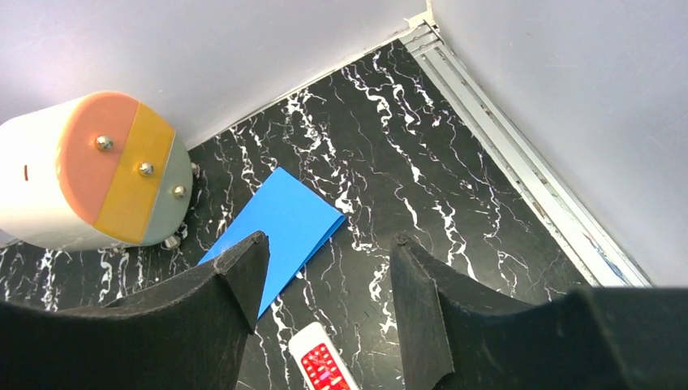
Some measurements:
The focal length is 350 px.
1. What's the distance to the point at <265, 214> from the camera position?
Estimated at 23.7 inches.
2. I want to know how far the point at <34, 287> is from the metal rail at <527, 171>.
About 36.9 inches, straight-line.
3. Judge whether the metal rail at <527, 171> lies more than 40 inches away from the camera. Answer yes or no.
No.
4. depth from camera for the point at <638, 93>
Depth: 12.7 inches.
